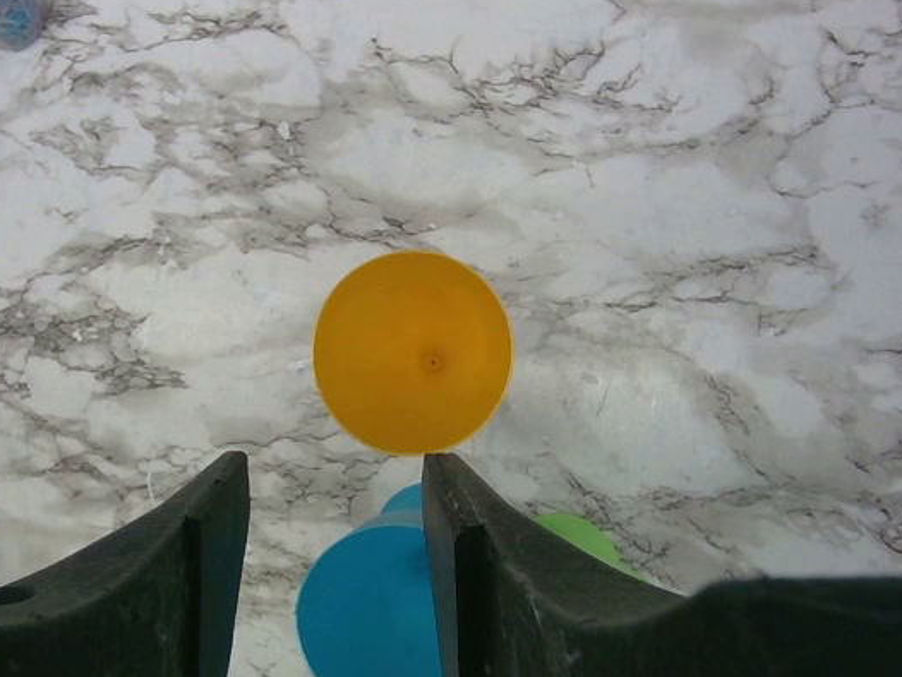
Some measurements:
Q1. Quick check: is the yellow bowl seen at x=415, y=333 left or right of the hand in the frame?
(A) left
(B) right
A1. B

Q2. Is the small round container seen at x=366, y=616 more than 10 cm distant from the gripper fingertips along a straight line?
(A) Yes
(B) No
A2. A

Q3. Given the yellow bowl seen at x=415, y=333, is the small round container seen at x=366, y=616 down or up from it in the picture?
(A) down
(B) up
A3. A

